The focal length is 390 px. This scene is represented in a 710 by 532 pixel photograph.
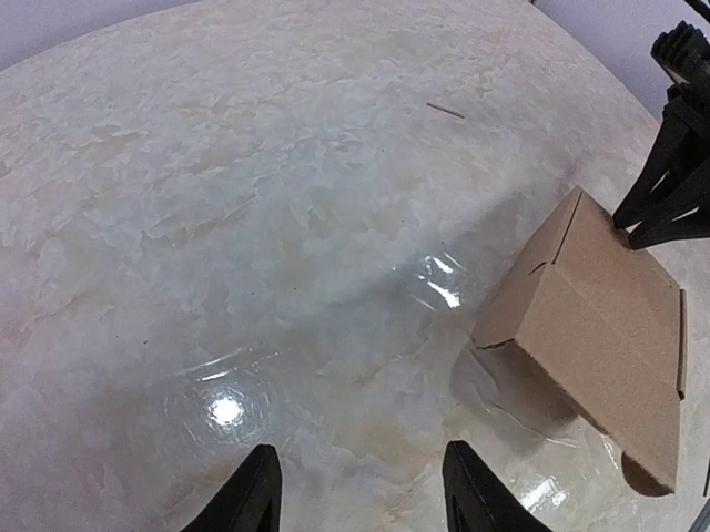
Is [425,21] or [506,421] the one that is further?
[425,21]

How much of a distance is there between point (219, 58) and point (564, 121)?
0.355m

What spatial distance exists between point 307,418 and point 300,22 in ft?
1.252

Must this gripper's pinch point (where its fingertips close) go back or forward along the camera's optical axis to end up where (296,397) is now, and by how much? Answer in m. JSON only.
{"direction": "forward", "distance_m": 0.104}

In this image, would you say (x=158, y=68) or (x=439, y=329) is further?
(x=158, y=68)

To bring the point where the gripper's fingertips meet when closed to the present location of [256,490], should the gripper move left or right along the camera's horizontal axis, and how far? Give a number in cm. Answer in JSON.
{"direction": "left", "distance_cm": 2.2}

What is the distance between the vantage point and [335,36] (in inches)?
14.06

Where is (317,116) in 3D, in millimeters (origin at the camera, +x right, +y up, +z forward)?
(-30, 118, 294)

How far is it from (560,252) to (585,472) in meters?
0.149

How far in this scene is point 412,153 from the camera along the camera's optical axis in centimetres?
29.2

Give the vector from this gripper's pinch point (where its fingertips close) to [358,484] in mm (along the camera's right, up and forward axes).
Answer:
(0, -62, 87)

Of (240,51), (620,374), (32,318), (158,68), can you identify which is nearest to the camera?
(620,374)

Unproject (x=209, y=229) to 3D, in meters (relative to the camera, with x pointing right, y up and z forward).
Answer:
(-0.093, 0.023, 0.235)

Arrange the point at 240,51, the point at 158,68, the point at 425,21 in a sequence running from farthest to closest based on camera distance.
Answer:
1. the point at 425,21
2. the point at 240,51
3. the point at 158,68

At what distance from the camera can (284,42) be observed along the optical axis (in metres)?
0.339

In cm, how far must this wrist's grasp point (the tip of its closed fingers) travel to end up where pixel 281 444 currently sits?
10.8

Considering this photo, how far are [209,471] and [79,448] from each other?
0.077 meters

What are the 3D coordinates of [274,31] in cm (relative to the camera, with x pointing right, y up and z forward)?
(-8.4, 24.2, 34.8)

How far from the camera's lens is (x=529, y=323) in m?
0.146

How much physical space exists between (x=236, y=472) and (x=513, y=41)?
544 millimetres

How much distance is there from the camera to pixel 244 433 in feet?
0.605

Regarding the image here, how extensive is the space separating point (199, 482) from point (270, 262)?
0.133 meters

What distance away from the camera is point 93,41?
313 millimetres

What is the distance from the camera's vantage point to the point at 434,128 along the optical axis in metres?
0.311

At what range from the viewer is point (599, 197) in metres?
0.314

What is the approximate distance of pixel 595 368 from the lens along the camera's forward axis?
0.145 meters

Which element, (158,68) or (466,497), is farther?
(158,68)
